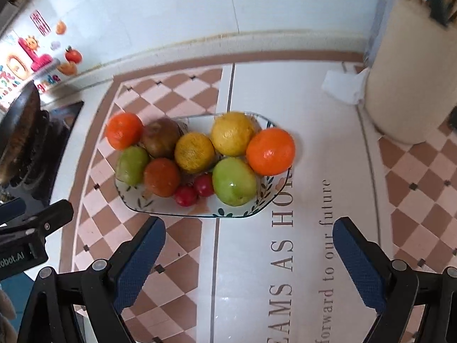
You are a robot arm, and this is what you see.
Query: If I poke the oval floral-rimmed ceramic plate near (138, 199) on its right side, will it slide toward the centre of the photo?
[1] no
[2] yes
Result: 1
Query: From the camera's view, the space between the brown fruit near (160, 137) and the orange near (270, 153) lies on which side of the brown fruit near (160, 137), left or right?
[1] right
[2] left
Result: 1
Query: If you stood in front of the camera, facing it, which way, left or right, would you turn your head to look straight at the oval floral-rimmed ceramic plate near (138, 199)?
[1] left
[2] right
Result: 2
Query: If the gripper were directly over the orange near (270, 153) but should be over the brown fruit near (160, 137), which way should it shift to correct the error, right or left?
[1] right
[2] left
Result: 2
